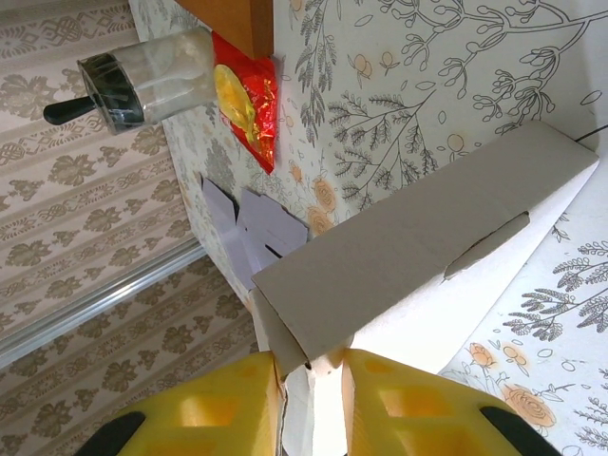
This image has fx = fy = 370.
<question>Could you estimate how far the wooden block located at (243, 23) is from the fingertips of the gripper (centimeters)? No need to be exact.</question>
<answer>The fingertips are 23 cm from the wooden block located at (243, 23).</answer>
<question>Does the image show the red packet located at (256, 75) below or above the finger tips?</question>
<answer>In the image, the red packet located at (256, 75) is above the finger tips.</answer>
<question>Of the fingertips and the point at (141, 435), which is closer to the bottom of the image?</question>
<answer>The point at (141, 435) is nearer the bottom of the image than the fingertips.</answer>
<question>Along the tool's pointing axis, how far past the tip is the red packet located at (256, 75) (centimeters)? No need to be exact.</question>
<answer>Approx. 22 cm.</answer>
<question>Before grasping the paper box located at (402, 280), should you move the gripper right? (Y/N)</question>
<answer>Y</answer>
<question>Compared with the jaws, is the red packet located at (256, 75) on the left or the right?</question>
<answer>left</answer>
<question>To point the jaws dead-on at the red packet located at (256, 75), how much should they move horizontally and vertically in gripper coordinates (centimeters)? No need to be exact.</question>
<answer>To center the red packet located at (256, 75) on the tool axis, the gripper moves 4 cm to the left and 6 cm up.</answer>
